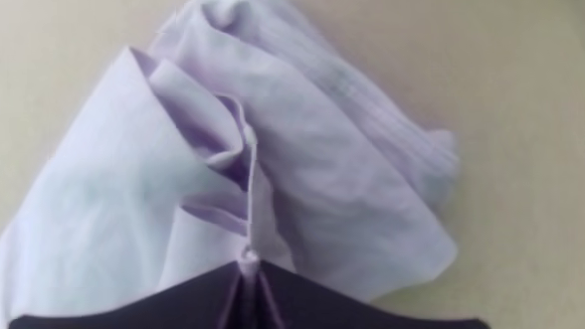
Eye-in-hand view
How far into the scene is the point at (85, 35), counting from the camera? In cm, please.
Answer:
18.2cm
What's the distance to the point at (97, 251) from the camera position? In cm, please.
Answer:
13.8cm
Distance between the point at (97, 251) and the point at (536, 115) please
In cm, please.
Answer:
28.1cm
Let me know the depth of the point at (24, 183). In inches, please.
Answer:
6.8in
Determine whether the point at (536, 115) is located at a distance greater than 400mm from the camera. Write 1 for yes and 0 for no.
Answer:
0
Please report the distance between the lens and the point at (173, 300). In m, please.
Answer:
0.063m
